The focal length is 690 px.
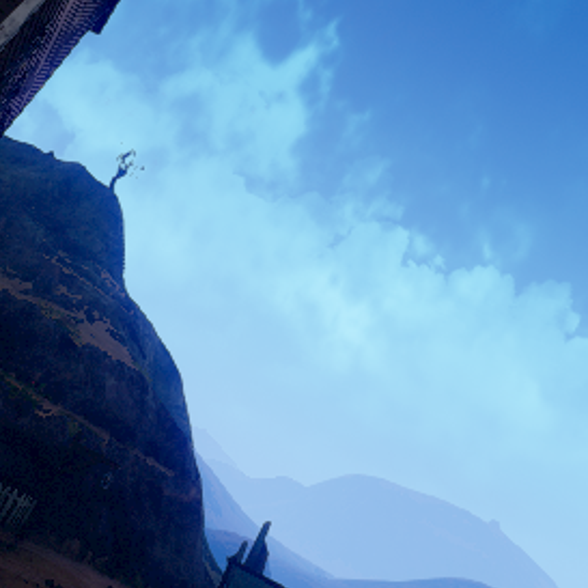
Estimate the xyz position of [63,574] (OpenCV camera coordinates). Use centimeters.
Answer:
(-572, 662, 1874)

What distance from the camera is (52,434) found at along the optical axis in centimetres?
2489

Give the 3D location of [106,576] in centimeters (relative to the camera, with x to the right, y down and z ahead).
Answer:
(-566, 811, 2281)

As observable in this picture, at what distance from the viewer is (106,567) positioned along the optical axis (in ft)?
77.4

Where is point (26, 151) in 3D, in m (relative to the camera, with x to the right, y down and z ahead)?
(-21.06, -11.62, 53.10)

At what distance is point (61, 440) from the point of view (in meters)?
25.0

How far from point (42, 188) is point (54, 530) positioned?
108ft

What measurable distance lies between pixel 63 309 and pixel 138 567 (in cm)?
1373

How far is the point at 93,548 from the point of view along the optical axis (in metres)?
23.8

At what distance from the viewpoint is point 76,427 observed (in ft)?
84.9

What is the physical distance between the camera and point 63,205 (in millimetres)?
50596

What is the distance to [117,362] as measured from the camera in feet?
105

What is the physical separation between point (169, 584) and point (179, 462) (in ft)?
16.7

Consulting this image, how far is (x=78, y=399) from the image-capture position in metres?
28.8

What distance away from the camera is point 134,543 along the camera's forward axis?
26172 millimetres
